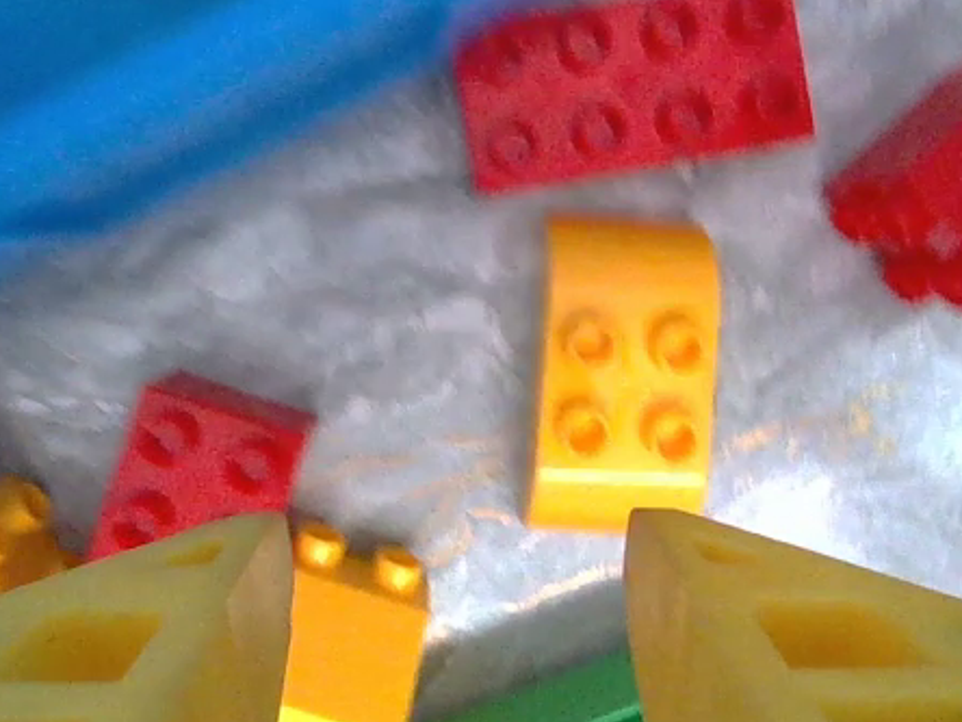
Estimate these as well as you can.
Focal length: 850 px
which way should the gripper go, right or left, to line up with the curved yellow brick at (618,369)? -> Right.
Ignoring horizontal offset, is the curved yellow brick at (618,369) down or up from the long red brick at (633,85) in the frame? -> Down.
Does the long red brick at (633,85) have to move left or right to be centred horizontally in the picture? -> Left.
